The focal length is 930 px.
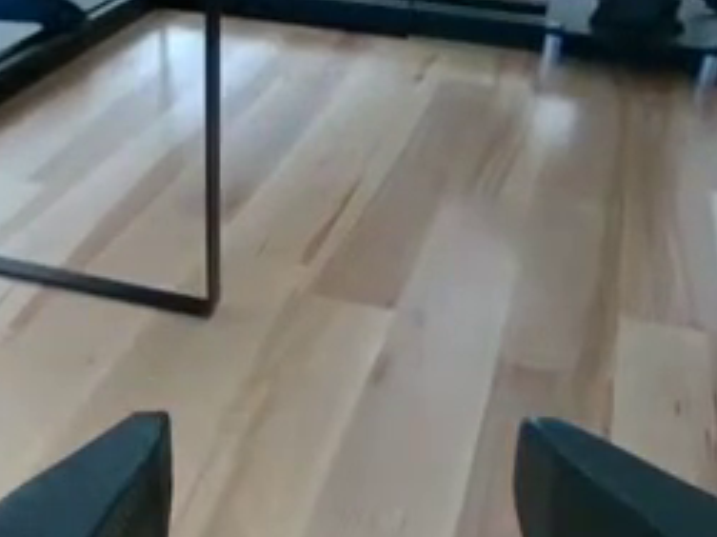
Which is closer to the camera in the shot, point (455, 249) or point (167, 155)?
point (455, 249)

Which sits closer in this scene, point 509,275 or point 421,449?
point 421,449

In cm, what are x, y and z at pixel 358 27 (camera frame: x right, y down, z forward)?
(-0.1, -18.3, 71.2)

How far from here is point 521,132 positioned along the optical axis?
0.56 m

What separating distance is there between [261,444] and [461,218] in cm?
19.2

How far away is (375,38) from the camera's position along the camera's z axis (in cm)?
69.7

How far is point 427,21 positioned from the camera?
704 millimetres

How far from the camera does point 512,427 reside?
0.32 metres

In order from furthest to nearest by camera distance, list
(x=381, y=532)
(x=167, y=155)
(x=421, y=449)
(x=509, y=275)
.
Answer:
(x=167, y=155) > (x=509, y=275) > (x=421, y=449) > (x=381, y=532)

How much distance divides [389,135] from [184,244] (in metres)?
0.17

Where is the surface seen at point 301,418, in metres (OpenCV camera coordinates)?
(-0.020, 0.052, 0.319)

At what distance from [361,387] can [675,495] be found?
0.25 metres

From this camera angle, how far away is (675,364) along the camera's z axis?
365 millimetres

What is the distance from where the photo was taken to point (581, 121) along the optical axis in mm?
578

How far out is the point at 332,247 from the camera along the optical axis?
0.42 metres

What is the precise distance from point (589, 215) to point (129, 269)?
22.7 cm

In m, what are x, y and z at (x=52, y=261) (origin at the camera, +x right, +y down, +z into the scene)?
(-0.133, -0.003, 0.393)

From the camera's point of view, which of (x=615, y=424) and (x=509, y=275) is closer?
(x=615, y=424)

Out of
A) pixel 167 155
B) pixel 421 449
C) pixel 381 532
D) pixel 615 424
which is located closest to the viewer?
pixel 381 532

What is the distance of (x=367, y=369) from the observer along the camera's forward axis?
1.131ft

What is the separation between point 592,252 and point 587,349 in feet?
0.26

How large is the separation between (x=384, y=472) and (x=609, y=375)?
0.10 metres

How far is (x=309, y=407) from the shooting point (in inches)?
12.74
